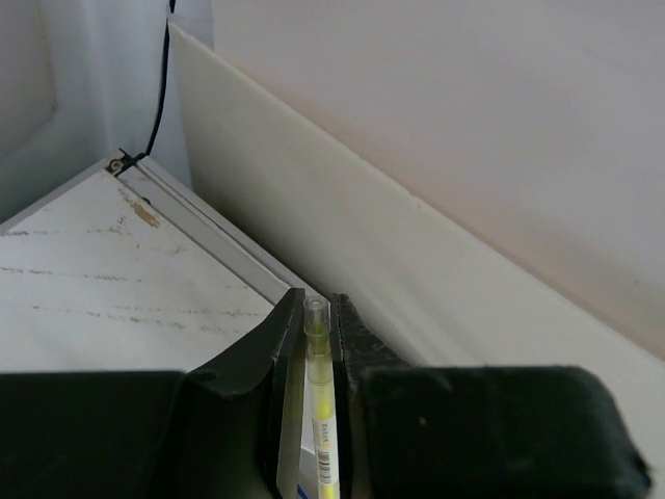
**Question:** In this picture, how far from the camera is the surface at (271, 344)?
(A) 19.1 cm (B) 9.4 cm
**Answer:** (B) 9.4 cm

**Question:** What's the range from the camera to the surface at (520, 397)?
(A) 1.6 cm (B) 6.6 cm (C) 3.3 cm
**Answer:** (C) 3.3 cm

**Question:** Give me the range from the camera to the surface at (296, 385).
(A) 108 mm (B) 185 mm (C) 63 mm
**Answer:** (A) 108 mm

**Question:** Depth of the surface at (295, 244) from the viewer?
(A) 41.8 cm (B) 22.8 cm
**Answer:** (A) 41.8 cm

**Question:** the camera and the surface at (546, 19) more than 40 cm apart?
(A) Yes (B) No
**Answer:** (B) No

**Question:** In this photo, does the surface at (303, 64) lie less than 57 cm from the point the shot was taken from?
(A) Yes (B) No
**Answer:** (A) Yes

